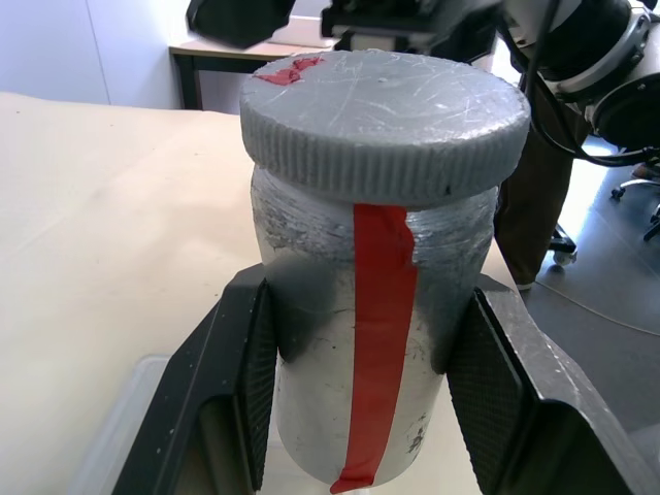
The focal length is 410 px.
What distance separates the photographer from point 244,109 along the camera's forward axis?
6.4 centimetres

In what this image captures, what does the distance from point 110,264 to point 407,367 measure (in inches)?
12.09

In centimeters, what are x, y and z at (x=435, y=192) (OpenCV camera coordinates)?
(1.5, -0.8, 5.7)

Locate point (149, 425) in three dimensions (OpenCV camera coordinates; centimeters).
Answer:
(-2.7, 2.6, 5.9)

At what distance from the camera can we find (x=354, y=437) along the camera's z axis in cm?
8.6

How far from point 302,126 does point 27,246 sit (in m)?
0.374

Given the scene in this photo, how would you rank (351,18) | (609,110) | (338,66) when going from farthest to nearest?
(609,110), (351,18), (338,66)

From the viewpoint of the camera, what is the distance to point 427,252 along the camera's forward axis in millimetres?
62

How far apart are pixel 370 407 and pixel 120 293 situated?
0.863 ft

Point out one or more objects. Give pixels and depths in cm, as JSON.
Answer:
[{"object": "apparently still-seated lid", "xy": [384, 120], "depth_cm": 6.0}, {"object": "jar", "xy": [362, 351], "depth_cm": 7.1}]

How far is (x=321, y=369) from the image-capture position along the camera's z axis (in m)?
0.077

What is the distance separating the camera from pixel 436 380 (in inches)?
3.36

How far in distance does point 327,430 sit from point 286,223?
0.049 metres

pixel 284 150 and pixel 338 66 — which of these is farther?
pixel 338 66

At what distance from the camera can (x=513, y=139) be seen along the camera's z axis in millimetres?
61

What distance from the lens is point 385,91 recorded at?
0.227 ft

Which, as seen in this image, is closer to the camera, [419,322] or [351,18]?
[419,322]

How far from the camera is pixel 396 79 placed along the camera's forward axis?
0.074 m
